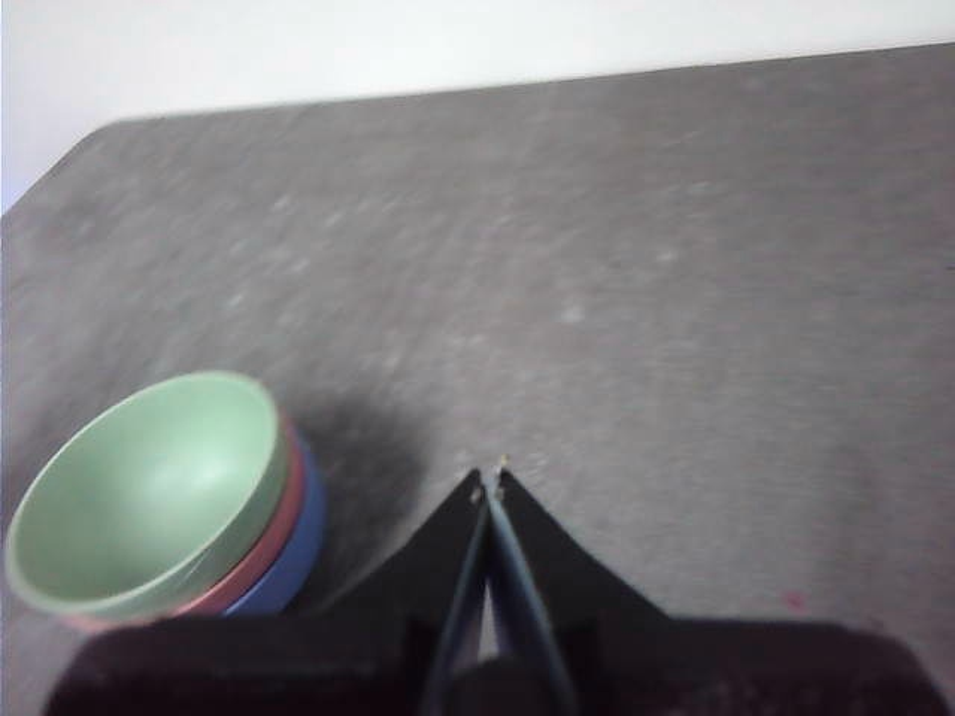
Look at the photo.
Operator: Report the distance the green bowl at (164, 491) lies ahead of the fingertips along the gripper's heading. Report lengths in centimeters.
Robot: The green bowl at (164, 491) is 25.6 cm ahead.
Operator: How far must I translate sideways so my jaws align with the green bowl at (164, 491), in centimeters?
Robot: Looks like 20.7 cm to the left.
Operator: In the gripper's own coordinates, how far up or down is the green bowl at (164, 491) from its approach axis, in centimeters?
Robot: It's 16.5 cm down in the gripper's frame.
